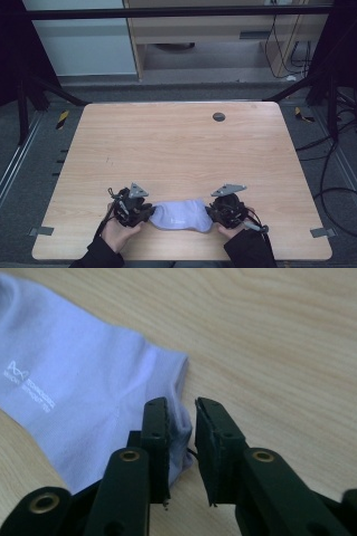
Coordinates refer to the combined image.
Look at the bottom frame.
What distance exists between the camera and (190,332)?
0.520ft

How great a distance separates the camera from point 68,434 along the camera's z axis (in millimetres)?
120

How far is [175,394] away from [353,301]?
138 millimetres

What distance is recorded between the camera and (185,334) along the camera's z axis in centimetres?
15.8

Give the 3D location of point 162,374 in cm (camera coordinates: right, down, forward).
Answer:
(-0.9, -1.5, 13.0)

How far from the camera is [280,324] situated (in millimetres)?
159

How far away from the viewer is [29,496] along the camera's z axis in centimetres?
5.4

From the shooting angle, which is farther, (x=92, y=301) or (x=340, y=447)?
(x=92, y=301)

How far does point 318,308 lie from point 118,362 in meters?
0.132

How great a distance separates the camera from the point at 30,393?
0.139m

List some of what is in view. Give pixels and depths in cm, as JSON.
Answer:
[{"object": "sock", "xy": [64, 390], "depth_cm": 13.5}]

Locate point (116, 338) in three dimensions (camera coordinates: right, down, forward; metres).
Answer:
(-0.039, -0.039, 0.148)

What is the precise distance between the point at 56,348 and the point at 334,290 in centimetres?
18.7

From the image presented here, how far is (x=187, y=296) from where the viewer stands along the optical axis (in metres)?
0.170

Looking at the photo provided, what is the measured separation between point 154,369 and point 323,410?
95 mm

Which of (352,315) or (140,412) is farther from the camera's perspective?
(352,315)

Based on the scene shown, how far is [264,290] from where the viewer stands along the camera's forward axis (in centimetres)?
16.9

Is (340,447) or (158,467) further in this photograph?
(340,447)
